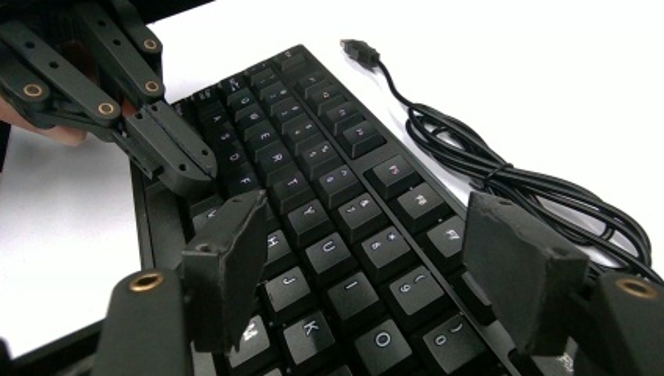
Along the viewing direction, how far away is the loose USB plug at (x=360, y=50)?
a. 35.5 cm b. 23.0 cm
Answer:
b
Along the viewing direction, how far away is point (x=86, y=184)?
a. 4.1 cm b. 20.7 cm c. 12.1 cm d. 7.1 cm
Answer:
b
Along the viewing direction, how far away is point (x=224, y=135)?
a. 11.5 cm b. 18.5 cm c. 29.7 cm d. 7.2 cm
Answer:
b
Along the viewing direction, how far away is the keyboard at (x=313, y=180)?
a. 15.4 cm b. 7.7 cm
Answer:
a
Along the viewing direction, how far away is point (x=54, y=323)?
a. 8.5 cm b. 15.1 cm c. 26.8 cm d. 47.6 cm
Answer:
b
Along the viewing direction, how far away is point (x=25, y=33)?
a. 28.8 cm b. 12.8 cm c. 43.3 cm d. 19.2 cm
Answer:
b
